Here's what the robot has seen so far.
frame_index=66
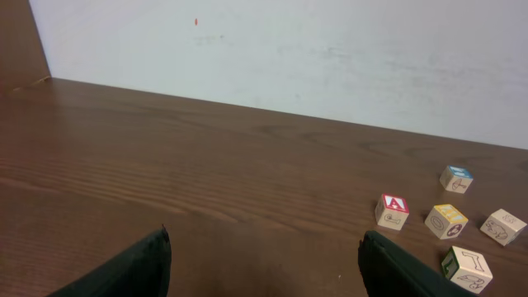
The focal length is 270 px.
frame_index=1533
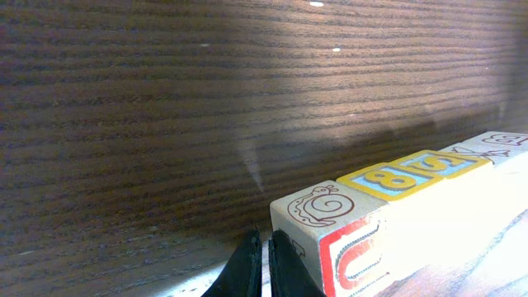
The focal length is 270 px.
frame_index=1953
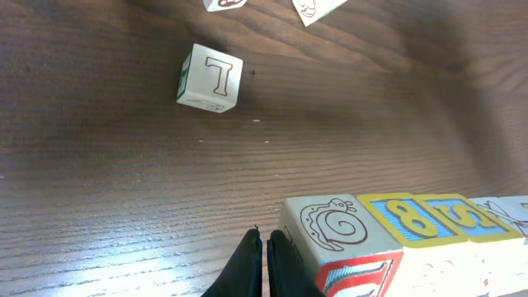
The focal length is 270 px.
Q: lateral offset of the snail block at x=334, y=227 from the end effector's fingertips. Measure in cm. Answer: Close to 2 cm to the right.
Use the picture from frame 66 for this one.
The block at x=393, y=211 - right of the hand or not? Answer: yes
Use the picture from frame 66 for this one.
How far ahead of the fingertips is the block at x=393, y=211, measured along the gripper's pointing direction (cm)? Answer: 19 cm from the fingertips.
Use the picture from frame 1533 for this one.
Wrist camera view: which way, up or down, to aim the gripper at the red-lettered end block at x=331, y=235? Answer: It has to go up to point at the red-lettered end block at x=331, y=235.
